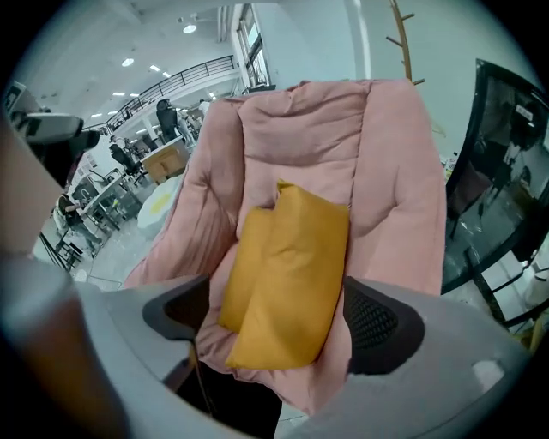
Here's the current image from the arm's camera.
The distance between the lens and the pillows at pixel column 292, row 274 is 187mm.
The distance between the lens and the spot at column 329, row 165 is 312mm.
The distance between the lens and the spot at column 340, row 171 is 300mm.
The distance between the lens and the spot at column 264, row 242 is 312mm.
